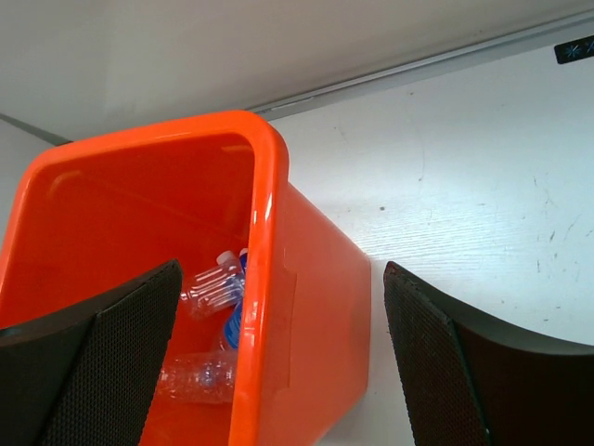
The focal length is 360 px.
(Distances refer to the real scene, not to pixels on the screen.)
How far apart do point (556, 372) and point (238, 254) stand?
57.6cm

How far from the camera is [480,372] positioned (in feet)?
0.23

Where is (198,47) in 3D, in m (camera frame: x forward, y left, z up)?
(0.590, 0.162, 0.295)

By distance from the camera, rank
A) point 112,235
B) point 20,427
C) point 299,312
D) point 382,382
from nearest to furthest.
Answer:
point 20,427
point 299,312
point 112,235
point 382,382

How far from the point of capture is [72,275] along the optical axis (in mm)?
390

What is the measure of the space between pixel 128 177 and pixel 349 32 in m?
0.41

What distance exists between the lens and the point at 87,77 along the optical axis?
660 mm

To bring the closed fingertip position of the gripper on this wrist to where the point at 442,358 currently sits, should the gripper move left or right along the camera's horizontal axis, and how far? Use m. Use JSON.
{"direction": "right", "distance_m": 0.042}

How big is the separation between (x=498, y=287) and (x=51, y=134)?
3.242ft

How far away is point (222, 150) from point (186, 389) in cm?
34.2

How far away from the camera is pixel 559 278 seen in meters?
0.47

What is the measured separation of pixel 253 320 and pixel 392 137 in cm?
48.3

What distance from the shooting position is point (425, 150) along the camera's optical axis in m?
0.58

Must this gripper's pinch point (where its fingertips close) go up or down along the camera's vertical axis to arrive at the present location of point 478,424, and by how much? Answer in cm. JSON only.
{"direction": "down", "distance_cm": 2.3}

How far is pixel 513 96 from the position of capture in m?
0.54

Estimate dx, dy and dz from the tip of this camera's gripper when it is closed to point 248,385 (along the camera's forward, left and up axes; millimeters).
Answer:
(59, 22, -73)

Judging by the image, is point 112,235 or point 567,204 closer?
point 112,235

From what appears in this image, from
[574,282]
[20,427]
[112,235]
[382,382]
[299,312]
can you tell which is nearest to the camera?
[20,427]

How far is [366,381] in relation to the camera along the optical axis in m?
0.52

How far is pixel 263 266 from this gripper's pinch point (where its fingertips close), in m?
0.07

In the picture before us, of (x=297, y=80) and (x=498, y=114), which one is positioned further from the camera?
(x=297, y=80)

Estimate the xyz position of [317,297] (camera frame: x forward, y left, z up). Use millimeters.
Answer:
(311, -18, -59)

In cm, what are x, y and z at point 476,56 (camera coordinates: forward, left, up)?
(58.1, -29.0, 27.8)

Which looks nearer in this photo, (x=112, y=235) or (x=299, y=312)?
(x=299, y=312)

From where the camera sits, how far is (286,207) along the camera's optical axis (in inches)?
9.75

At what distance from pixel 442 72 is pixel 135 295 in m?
0.64

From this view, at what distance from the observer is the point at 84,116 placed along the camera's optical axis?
786 millimetres
